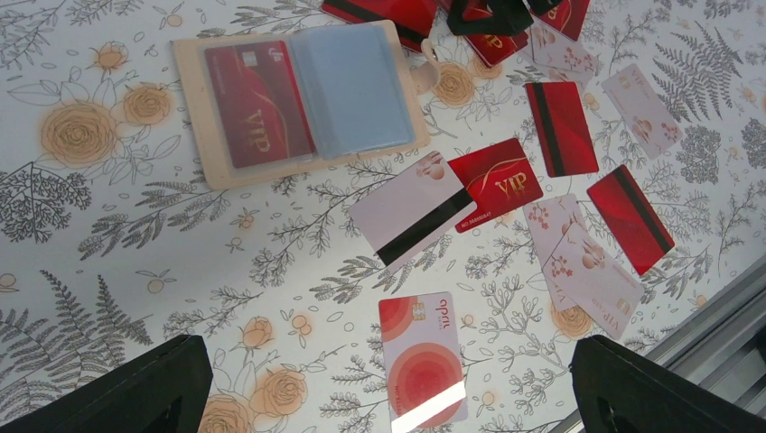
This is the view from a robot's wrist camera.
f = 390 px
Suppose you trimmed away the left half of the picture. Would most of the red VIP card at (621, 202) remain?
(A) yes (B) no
(A)
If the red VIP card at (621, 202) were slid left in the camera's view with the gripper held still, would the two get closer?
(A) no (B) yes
(B)
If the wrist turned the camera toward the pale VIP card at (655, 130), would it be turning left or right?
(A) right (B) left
(A)
